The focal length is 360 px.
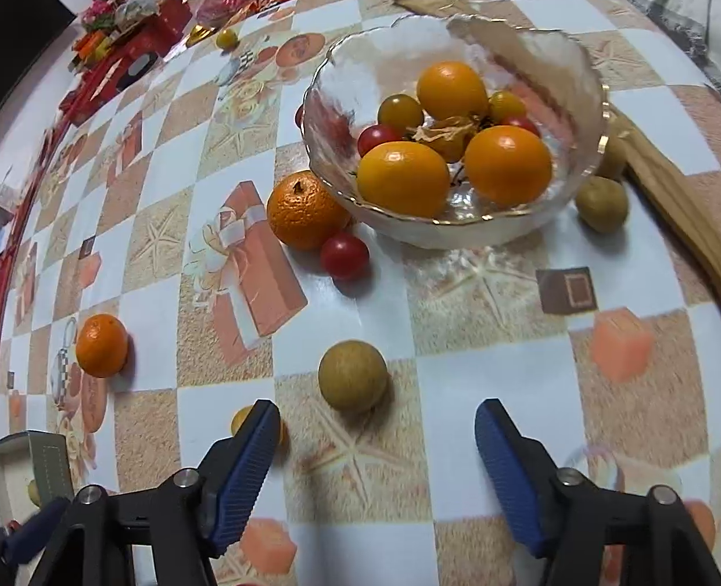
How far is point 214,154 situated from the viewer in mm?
219

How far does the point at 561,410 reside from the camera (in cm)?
11.5

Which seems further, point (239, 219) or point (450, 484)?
point (239, 219)

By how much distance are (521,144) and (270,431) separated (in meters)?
0.134

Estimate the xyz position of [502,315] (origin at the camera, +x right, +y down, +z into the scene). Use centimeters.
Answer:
(5.6, 0.9, 13.3)

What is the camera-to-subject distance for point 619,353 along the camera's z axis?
0.372ft

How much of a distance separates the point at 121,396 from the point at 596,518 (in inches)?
9.46

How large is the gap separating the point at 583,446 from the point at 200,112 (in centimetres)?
33.3

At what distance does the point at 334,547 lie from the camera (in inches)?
4.78

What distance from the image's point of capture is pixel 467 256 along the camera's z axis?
5.73 inches

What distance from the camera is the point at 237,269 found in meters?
0.178

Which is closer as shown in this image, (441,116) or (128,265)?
(441,116)

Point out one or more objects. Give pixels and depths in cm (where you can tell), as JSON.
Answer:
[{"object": "tan round fruit", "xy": [354, 376], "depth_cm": 12.2}, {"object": "red cherry tomato", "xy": [345, 256], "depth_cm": 14.5}, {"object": "glass bowl", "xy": [571, 76]}, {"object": "mandarin", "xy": [307, 212], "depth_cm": 14.4}]

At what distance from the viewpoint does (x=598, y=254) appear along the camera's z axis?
12.8 centimetres

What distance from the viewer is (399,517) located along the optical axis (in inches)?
4.69

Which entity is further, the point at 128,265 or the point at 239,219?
the point at 128,265

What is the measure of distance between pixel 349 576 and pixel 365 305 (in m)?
0.119

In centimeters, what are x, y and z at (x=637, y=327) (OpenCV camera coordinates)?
(11.3, 1.2, 11.4)
